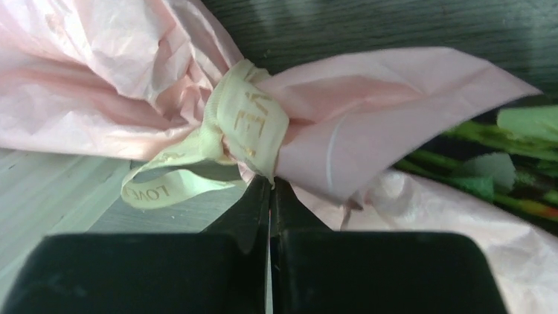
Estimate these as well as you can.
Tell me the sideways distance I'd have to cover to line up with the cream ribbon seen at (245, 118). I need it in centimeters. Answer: 0.9 cm to the left
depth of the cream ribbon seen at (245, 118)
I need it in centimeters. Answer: 12.6 cm
